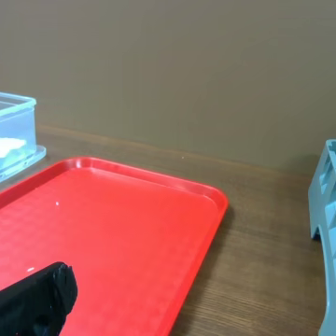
Looking through the camera, pixel 217,149 is about 633 mm away.
The depth of pixel 304,111 is 538 mm.
The segment joining pixel 249,90 and pixel 236,241 has a length of 301 mm.
The rack seen at 335,215 is at a depth of 324 mm.
